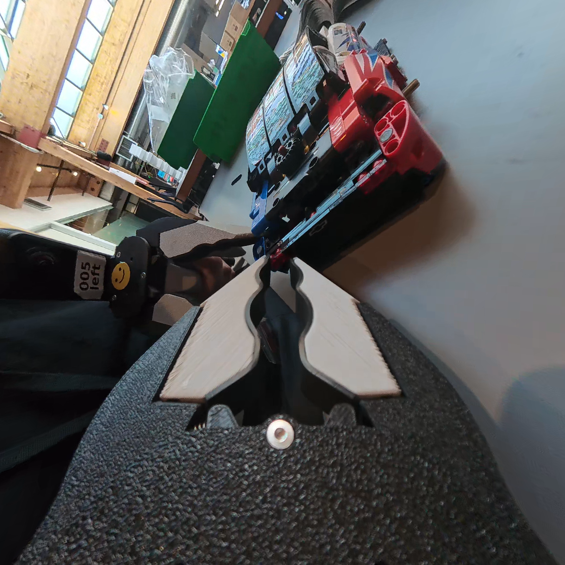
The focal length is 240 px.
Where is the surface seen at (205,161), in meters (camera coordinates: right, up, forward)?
(-0.264, 0.416, 0.812)

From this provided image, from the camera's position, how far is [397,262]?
0.401 feet

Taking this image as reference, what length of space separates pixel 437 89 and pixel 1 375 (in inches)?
14.41

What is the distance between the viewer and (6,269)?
142 mm

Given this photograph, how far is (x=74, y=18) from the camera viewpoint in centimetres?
372.4

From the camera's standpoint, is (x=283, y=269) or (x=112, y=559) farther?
(x=283, y=269)

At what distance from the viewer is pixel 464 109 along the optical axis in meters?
0.123

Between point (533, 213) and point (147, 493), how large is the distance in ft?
0.450

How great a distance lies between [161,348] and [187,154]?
924mm

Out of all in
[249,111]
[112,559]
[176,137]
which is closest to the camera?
[112,559]

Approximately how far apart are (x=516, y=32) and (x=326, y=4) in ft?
1.075

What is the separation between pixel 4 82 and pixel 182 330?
250.42 inches

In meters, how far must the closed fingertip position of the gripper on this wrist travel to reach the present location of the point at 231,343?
0.084

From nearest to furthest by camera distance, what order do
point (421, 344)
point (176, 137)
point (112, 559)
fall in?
point (112, 559), point (421, 344), point (176, 137)

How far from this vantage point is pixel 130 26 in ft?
16.263

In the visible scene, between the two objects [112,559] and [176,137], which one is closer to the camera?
[112,559]

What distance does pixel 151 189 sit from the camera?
4856 millimetres

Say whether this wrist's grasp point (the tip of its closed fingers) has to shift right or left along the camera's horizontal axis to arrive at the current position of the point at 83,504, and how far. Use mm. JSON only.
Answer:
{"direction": "left", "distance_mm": 37}

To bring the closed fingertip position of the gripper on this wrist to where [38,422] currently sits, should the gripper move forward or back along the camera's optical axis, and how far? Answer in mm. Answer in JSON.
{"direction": "forward", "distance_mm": 21}

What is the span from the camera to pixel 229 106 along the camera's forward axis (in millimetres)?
586

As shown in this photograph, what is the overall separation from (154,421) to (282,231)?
0.411 feet

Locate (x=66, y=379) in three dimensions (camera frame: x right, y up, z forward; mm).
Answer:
(-185, -83, 203)

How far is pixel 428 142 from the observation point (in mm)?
104

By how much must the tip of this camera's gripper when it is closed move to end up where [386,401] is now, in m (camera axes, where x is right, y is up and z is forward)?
(0.028, -0.045, -0.090)

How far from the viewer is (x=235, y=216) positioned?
1.345 ft

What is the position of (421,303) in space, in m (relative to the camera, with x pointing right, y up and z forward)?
(0.062, -0.009, 0.105)

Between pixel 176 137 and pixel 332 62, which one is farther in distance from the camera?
pixel 176 137
